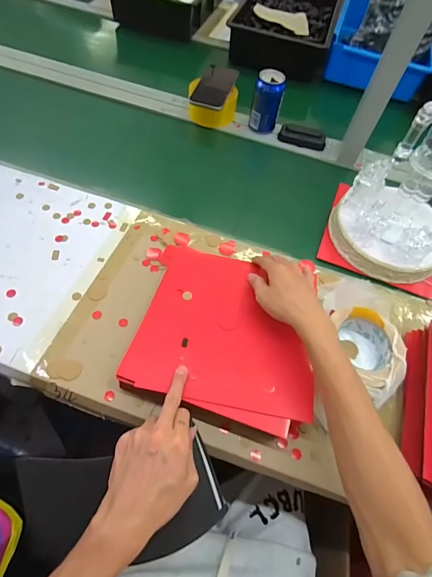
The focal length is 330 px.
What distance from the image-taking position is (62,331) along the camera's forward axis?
49.1cm

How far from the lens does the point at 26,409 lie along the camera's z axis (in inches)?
43.87

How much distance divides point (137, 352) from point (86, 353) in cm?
9.8

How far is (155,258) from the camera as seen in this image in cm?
57.2

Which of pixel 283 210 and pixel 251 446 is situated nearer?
pixel 251 446

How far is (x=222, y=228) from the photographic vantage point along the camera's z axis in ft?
2.989

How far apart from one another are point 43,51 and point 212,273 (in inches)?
50.55

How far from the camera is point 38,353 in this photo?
472 mm

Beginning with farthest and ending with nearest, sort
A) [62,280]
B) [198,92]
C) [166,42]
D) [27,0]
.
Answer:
[27,0], [166,42], [198,92], [62,280]

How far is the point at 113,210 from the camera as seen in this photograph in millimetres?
626

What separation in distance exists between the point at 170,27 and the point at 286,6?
0.367 m

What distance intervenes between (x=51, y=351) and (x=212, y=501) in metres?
0.293

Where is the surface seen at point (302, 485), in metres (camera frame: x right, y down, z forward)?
(0.108, 0.245, 0.414)

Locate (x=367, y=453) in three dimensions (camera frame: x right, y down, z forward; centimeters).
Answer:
(14.6, 16.0, 32.2)

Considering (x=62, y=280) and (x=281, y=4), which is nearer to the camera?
(x=62, y=280)

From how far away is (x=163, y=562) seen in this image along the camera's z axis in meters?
0.478

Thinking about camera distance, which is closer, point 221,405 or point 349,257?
point 221,405

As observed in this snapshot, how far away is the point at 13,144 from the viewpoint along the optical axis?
984 millimetres

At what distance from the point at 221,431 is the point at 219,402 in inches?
2.06

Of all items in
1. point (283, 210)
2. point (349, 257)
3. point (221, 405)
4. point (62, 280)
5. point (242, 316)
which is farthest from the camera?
point (283, 210)

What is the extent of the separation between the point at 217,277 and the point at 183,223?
173mm

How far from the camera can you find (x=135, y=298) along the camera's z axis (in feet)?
1.742

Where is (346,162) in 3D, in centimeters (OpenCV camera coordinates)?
(28.8, -27.7, 74.1)
